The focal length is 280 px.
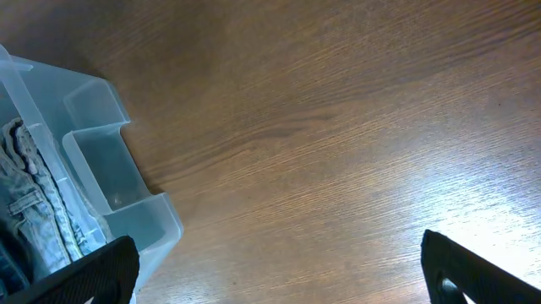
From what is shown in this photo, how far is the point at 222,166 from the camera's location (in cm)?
34.7

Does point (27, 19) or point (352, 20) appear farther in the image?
point (27, 19)

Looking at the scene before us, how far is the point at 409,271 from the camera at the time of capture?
32.1 cm

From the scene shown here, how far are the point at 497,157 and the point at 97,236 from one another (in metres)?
0.40

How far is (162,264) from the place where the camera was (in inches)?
15.36

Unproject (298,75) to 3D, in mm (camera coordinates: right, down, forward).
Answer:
(35, -85, 311)

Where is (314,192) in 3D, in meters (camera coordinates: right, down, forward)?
(0.056, 0.050, 0.329)

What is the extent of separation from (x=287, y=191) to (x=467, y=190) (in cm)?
19.7

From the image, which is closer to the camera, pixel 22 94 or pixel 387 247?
pixel 22 94

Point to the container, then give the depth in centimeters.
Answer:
[110, 177], 32.2 centimeters

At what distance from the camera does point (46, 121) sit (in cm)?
23.6

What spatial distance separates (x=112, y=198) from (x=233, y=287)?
19.6 cm

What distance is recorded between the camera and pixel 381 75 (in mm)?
294

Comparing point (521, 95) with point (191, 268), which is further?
point (191, 268)

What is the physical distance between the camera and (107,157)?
13.05 inches

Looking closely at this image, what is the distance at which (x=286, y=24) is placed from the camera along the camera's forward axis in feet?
1.00

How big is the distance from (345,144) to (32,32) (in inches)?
17.48

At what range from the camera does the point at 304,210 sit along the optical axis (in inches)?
13.17
